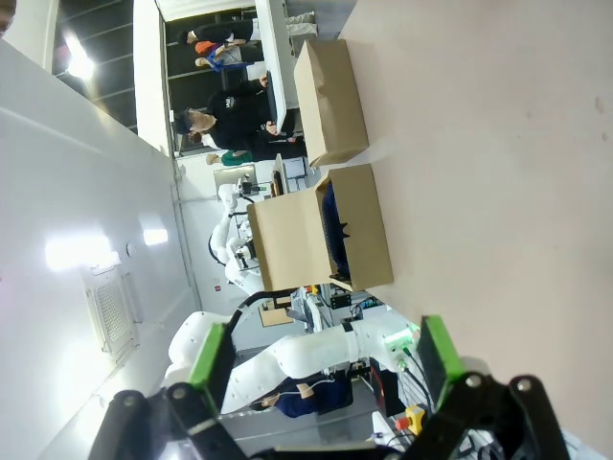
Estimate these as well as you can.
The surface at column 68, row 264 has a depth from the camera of 2.27 m.
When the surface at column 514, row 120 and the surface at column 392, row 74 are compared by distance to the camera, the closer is the surface at column 514, row 120.
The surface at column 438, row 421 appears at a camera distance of 0.08 m.
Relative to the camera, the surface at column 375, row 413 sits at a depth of 1.12 m.
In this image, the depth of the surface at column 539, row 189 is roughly 0.25 m.
